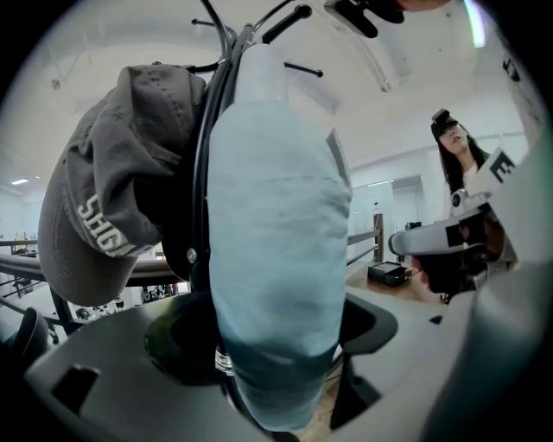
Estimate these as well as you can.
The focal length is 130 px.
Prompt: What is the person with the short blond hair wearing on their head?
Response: The person's hair is actually long and dark, and they have a black device on their head.

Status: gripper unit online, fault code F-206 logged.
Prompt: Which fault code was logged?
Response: Fault code F-206.

Prompt: how far is it the pale blue roll seen at <277, 259> to pixel <252, 263>
(Unit: centimetres)
Response: 1.2 cm

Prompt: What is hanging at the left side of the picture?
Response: It is a grey baseball cap with white lettering.

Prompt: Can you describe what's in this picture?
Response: A fisheye view of a bright room shows a rack with a cap and a pale blue fabric item hanging on it, while a person stands near a robot-like device on the right.

Prompt: Looking at this photo, what's the depth of the pale blue roll seen at <277, 259> (centimetres)?
Response: 5.9 cm

